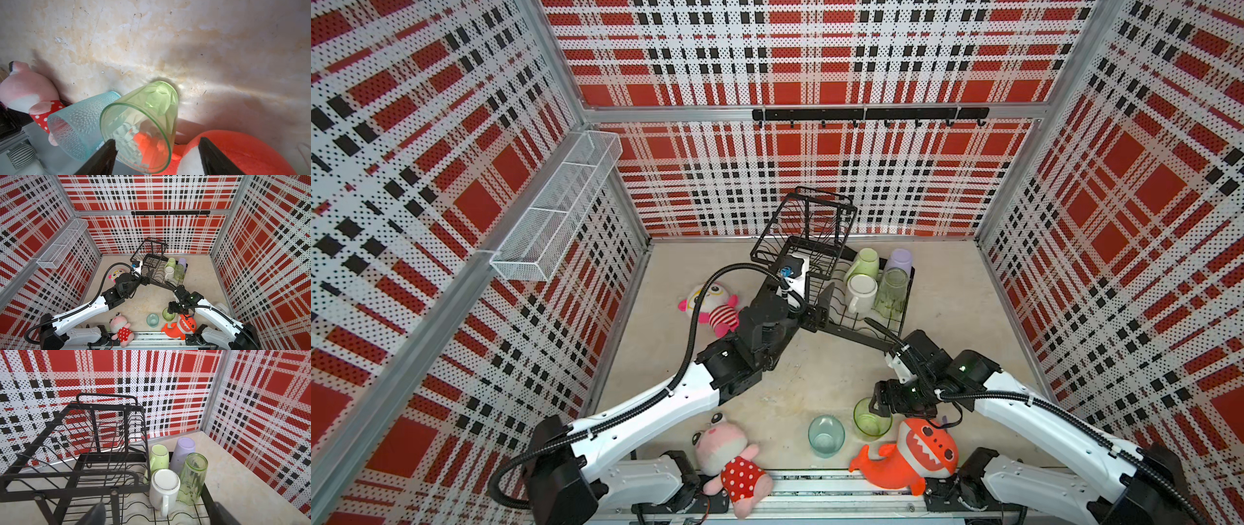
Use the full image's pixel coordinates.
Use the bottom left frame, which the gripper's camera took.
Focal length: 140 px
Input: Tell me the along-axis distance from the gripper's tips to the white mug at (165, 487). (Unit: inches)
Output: 8.2 in.
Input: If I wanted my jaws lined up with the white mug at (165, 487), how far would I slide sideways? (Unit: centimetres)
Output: That's 2.4 cm to the right.
